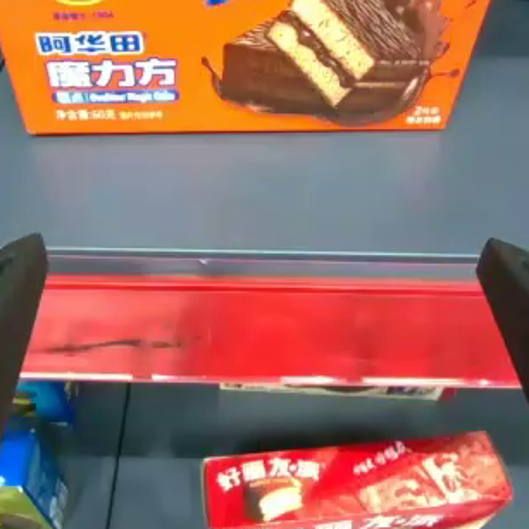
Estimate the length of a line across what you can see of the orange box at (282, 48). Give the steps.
Actual size ≈ 17.3 cm
Opposite edges: (2, 48), (471, 48)
Apparent size = 471 − 2 = 469 px
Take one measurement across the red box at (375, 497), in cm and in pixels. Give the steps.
Actual size ≈ 23.7 cm
Opposite edges: (206, 514), (508, 485)
Apparent size = √((508 − 206)² + (514 − 485)²) = 303 px
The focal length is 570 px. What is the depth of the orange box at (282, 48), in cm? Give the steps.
Depth = focal length × actual size ÷ apparent size = 570 × 17.3 ÷ 469 = 21.0 cm
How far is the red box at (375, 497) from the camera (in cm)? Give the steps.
Depth = focal length × actual size ÷ apparent size = 570 × 23.7 ÷ 303 = 44.6 cm
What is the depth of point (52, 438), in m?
0.565
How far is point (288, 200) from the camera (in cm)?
20.9
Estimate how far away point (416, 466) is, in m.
0.449
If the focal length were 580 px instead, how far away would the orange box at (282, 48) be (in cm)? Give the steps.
Depth = focal length × actual size ÷ apparent size = 580 × 17.3 ÷ 469 = 21.4 cm
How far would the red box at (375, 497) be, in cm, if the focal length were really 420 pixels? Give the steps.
Depth = focal length × actual size ÷ apparent size = 420 × 23.7 ÷ 303 = 32.9 cm
